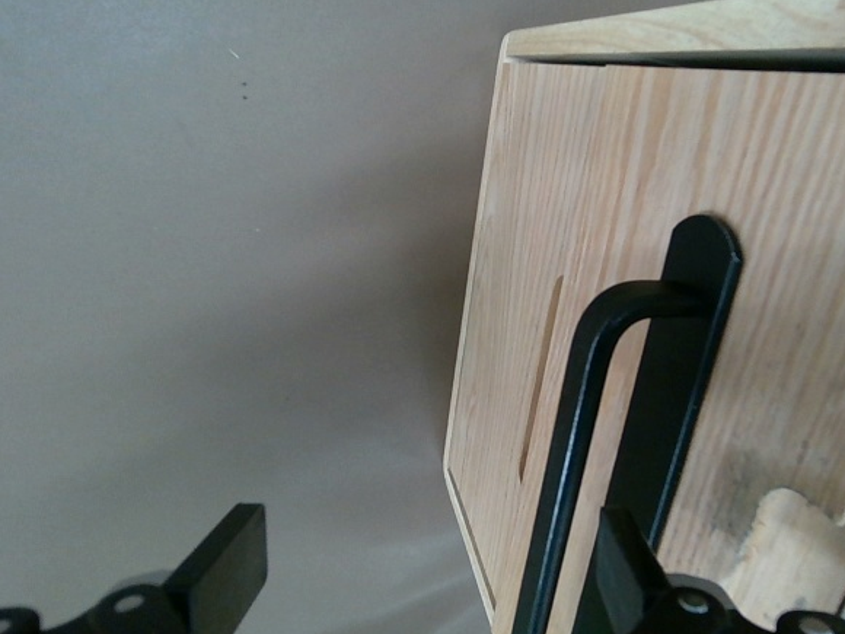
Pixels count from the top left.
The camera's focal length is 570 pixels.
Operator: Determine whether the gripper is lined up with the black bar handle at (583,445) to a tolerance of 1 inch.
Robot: nope
